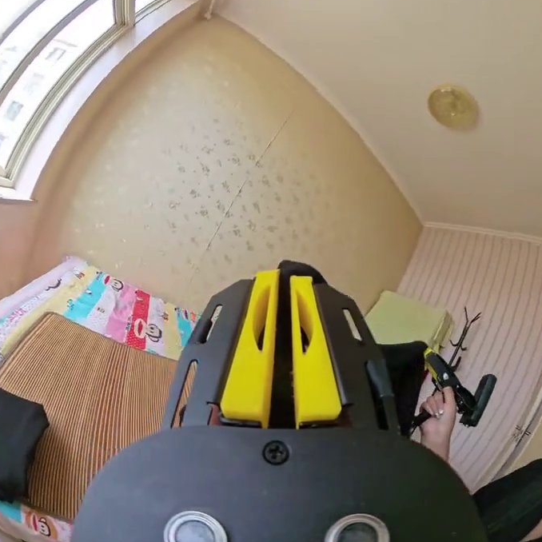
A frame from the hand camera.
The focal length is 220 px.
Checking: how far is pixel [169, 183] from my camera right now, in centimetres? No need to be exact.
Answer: 160 cm
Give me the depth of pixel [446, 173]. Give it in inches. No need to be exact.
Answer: 75 in
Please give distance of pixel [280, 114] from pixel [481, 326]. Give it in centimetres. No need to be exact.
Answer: 315 cm
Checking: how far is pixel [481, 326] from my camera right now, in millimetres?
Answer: 1837 mm
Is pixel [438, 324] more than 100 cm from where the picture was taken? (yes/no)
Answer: Yes
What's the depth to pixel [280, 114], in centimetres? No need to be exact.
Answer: 182 cm
